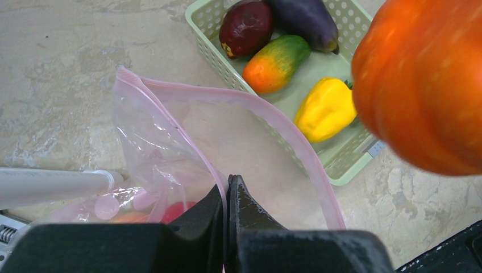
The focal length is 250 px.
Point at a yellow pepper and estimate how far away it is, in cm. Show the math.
Location: (327, 112)
Opposite edges: (310, 90), (342, 129)
Apparent size = √((342 - 310)² + (129 - 90)²) = 50 px
Real size ≈ 6.7 cm
Depth = focal length × real size / apparent size = 250 × 6.7 / 50 = 33.5 cm
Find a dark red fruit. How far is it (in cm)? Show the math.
Location: (246, 28)
Opposite edges: (219, 33), (272, 21)
Apparent size = √((272 - 219)² + (33 - 21)²) = 54 px
Real size ≈ 7.7 cm
Depth = focal length × real size / apparent size = 250 × 7.7 / 54 = 35.6 cm
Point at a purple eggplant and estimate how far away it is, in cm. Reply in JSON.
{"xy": [302, 16], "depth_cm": 35.1}
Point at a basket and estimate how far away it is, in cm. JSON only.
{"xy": [345, 153], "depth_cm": 35.3}
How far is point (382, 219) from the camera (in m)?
0.375
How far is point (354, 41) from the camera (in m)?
0.377
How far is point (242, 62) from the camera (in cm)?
38.9
